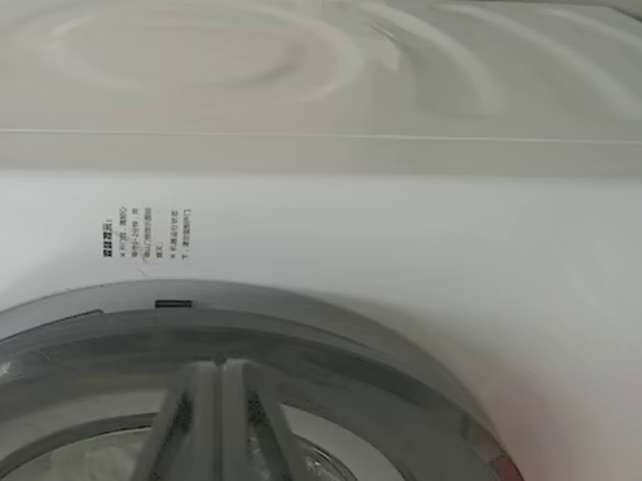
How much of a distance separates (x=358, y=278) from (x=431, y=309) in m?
0.045

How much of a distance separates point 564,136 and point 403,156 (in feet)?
0.334

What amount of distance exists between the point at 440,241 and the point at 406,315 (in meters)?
0.046

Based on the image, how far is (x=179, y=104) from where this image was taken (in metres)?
0.439

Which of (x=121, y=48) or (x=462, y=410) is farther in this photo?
(x=121, y=48)

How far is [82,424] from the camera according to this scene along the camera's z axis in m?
0.398

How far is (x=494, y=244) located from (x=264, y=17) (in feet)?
1.061

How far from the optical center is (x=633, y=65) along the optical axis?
1.882 ft

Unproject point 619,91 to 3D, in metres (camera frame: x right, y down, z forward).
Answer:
(0.188, -0.095, 0.520)

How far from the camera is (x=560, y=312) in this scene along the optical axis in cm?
42.3

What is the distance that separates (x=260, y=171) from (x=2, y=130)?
14.2 cm

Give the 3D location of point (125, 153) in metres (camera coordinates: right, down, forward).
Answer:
(-0.098, -0.044, 0.373)

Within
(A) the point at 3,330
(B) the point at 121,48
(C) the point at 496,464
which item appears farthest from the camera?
(B) the point at 121,48

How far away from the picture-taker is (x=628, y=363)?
1.476ft

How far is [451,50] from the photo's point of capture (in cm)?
58.1

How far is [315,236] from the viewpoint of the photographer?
0.377 metres

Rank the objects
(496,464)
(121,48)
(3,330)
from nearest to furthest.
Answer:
(3,330), (496,464), (121,48)

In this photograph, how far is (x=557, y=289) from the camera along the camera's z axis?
0.415 metres

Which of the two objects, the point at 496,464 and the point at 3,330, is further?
the point at 496,464

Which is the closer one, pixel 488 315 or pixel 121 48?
pixel 488 315

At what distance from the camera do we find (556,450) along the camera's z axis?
1.578 feet

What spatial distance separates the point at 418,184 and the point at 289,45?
225 millimetres

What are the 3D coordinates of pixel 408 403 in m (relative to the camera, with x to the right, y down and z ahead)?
(0.043, 0.082, 0.391)
